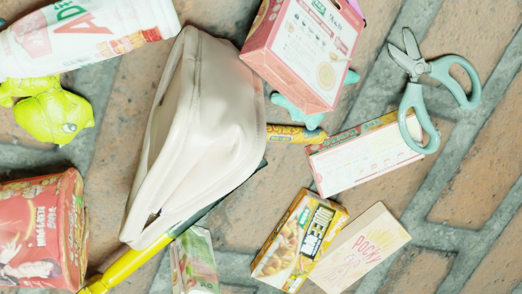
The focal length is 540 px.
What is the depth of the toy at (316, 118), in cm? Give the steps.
Edges: (272, 102), (360, 76)
True size ≈ 11.2 cm
Apparent size = √((360 - 272)² + (102 - 76)²) = 92 px
Distance = focal length × true size / apparent size = 540 × 11.2 / 92 = 65.7 cm
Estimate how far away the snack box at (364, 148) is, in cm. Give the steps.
Edges: (312, 173), (421, 128)
True size ≈ 15.9 cm
Apparent size = √((421 - 312)² + (173 - 128)²) = 118 px
Distance = focal length × true size / apparent size = 540 × 15.9 / 118 = 72.8 cm
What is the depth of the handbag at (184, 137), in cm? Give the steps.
Edges: (194, 26), (136, 249)
True size ≈ 24.2 cm
Apparent size = √((194 - 136)² + (249 - 26)²) = 230 px
Distance = focal length × true size / apparent size = 540 × 24.2 / 230 = 56.8 cm
